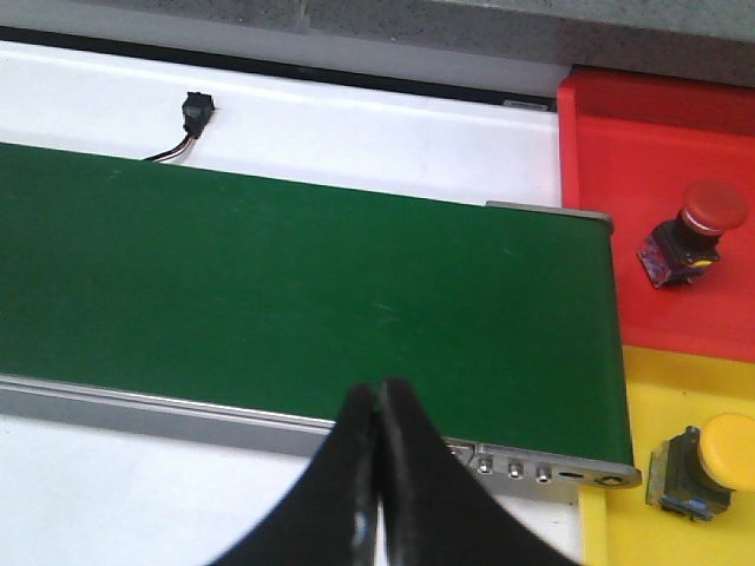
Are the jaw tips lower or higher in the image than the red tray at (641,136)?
lower
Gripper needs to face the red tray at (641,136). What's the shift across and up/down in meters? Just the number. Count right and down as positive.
[0.220, -0.006]
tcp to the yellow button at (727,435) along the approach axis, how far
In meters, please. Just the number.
0.135
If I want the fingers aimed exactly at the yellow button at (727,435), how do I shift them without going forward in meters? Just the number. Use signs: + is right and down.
[0.169, 0.103]
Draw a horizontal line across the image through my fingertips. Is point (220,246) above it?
yes
